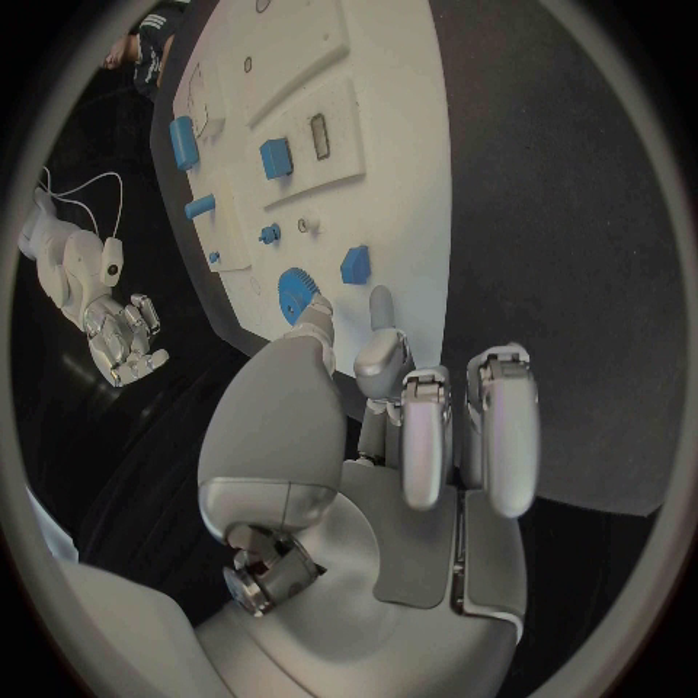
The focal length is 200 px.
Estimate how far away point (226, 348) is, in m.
0.929
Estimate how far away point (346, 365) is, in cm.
21.6
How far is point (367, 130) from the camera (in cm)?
9.1
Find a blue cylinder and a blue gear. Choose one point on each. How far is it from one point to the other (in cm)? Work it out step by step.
Blue cylinder: pixel (197, 207), depth ≈ 16.9 cm
Blue gear: pixel (297, 290), depth ≈ 18.2 cm
Difference in the image plane ≈ 16.1 cm
Depth difference = 18.2 - 16.9 = 1.3 cm
Straight-line distance = √(difference in the image plane² + depth difference²) = √(16.1² + 1.3²) = 16.2 cm
